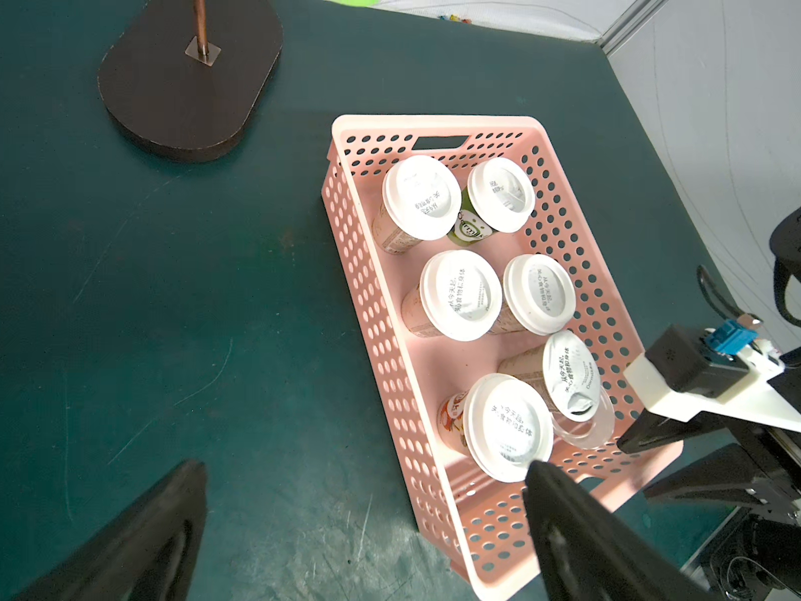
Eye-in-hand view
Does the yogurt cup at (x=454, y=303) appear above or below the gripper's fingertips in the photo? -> above
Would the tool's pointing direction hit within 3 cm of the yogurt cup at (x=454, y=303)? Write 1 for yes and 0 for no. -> 0
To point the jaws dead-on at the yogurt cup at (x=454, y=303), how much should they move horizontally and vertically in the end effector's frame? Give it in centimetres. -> right: 7 cm, down: 4 cm
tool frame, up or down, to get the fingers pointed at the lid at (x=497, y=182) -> up
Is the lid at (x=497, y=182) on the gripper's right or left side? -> right
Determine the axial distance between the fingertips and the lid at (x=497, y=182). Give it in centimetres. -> 27 cm
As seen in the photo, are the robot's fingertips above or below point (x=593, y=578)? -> above
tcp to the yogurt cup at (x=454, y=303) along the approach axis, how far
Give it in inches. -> 7 in
